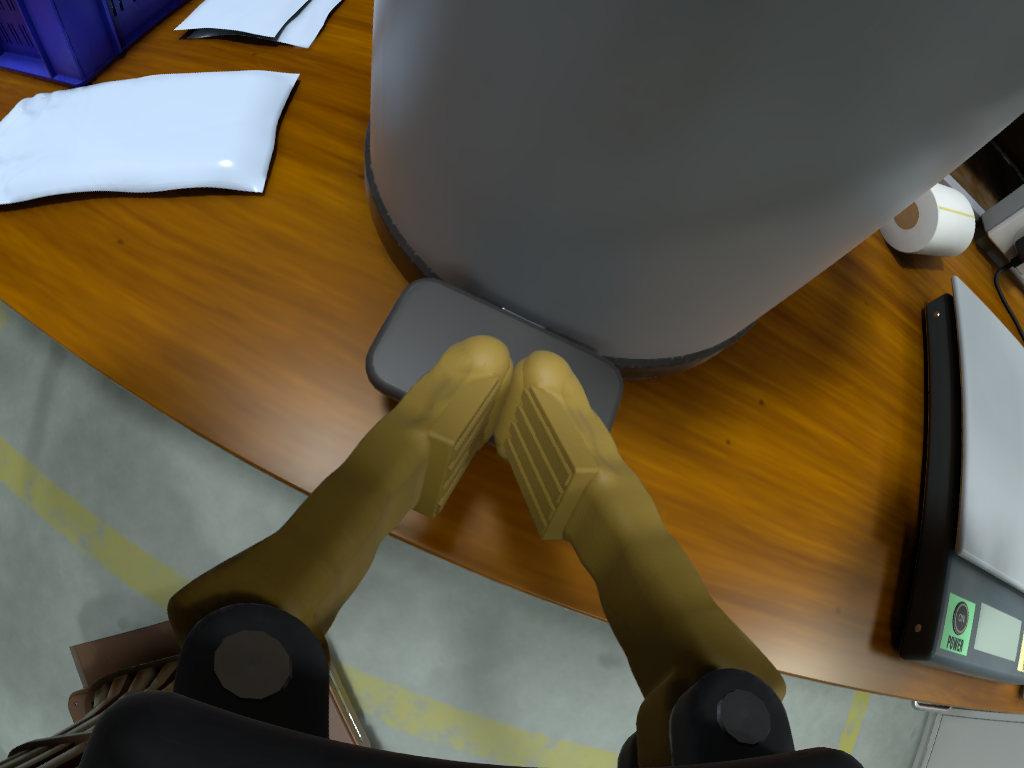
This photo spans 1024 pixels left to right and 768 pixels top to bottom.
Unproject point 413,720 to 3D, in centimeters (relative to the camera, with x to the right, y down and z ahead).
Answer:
(-19.8, 67.5, 88.1)

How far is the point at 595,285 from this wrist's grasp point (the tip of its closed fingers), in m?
0.06

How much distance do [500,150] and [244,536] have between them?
1.03 metres

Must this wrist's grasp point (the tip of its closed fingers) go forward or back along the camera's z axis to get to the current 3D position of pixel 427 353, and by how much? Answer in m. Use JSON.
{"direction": "forward", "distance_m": 0.051}

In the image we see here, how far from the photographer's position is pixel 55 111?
0.21m

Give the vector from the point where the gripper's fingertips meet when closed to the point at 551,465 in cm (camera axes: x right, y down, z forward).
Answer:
(1.1, 1.6, -2.9)

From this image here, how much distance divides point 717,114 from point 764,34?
0.076ft

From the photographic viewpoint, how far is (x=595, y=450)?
0.11 m

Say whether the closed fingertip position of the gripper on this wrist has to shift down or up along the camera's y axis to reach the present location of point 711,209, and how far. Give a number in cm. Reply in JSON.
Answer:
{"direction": "up", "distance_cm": 4.7}

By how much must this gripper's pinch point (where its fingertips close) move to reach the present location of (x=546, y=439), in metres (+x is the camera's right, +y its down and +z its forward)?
(0.010, 0.010, -0.027)

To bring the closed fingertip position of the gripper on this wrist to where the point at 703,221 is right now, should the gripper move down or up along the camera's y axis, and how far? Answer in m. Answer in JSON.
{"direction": "up", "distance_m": 0.045}

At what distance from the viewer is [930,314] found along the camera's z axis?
321 mm

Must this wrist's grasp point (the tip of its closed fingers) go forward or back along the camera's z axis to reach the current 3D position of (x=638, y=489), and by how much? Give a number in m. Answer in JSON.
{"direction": "back", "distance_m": 0.036}

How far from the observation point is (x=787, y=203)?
0.12m

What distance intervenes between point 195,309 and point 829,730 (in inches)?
65.36

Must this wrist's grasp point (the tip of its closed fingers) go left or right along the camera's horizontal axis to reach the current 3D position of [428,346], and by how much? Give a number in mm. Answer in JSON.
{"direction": "left", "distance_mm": 28}

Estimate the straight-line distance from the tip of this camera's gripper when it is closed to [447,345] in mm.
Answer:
59

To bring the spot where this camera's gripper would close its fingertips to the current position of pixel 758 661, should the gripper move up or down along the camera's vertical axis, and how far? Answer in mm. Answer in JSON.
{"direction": "down", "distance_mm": 43}

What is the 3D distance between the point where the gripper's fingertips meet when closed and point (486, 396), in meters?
0.03

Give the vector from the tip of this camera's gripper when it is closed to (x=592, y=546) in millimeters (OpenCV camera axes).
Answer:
(18, 31, -38)
